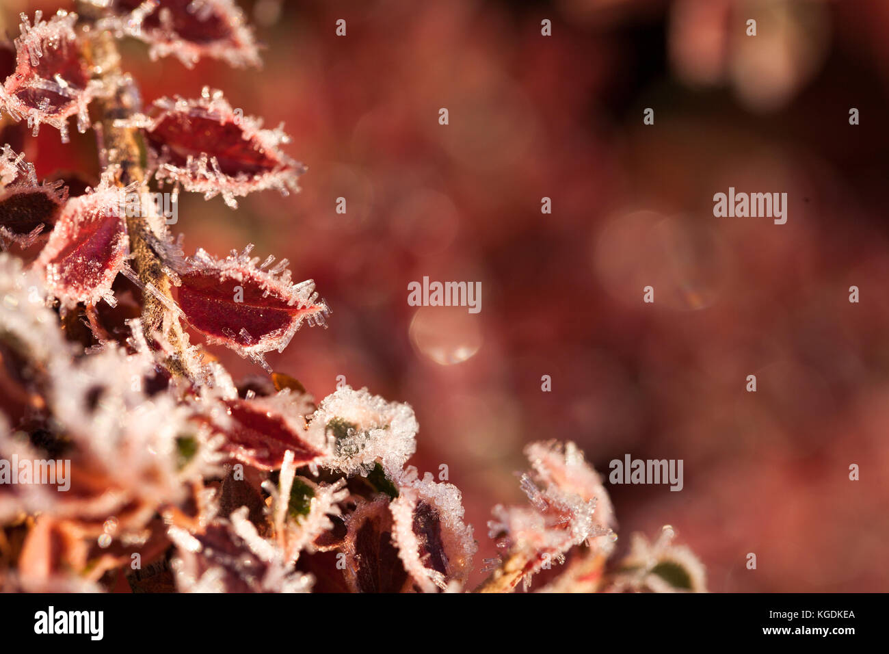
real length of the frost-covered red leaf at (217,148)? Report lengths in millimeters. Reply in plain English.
The actual length of the frost-covered red leaf at (217,148) is close to 17 millimeters.
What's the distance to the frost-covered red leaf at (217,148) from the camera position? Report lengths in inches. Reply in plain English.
The camera sees the frost-covered red leaf at (217,148) at a depth of 3.6 inches.
